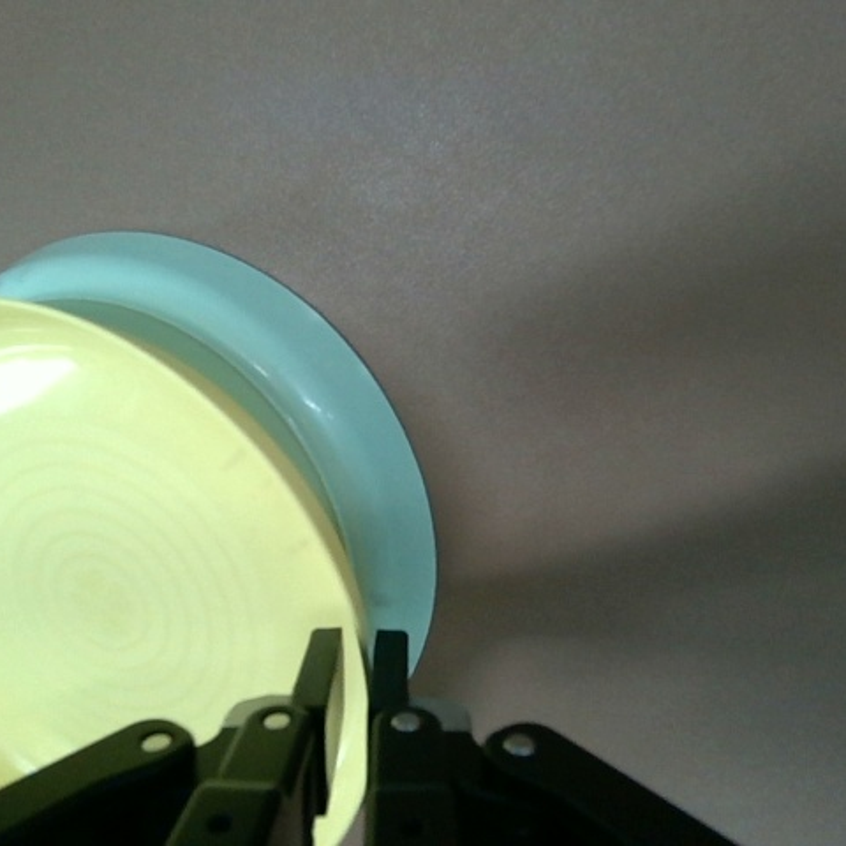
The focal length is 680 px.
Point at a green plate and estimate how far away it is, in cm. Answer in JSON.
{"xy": [349, 443], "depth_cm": 18.1}
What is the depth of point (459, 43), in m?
0.154
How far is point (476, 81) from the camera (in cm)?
15.5
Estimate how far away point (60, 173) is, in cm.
19.2
